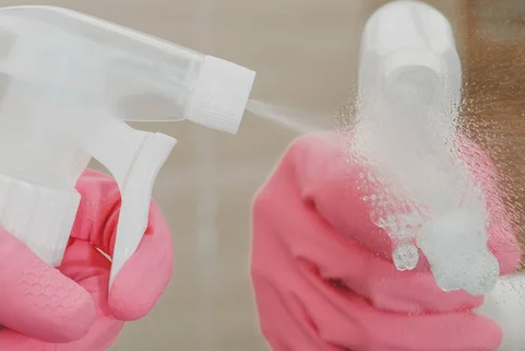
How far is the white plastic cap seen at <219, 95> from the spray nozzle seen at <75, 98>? The distance from the white plastic cap seen at <219, 95> to the spray nozzle seen at <75, 98> is 4.5cm.
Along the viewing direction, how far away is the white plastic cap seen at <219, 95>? The z-distance from the camera to the white plastic cap seen at <219, 95> is 30.4cm.
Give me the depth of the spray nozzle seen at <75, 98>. The photo places the spray nozzle seen at <75, 98> at a depth of 30.7cm.
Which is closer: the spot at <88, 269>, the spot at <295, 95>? From the camera's viewpoint, the closer of the spot at <88, 269> and the spot at <295, 95> is the spot at <88, 269>.
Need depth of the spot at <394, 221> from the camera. In this image, the depth of the spot at <394, 221> is roughly 32.3cm.
